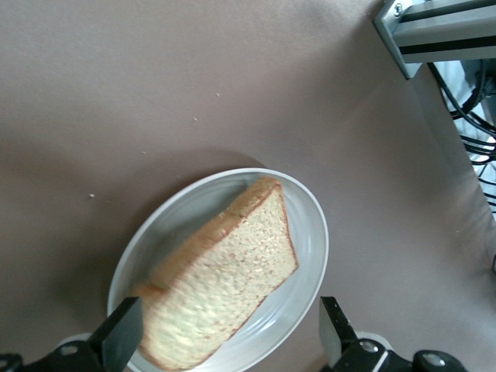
<question>Is the gripper's aim off the bread slice seen at (204, 292) by no more than 4 cm? Answer yes or no.</question>
<answer>yes</answer>
<question>Robot self-check: advance 2 cm in gripper direction; still short of the bread slice seen at (204, 292)? Answer yes or no.</question>
<answer>yes</answer>
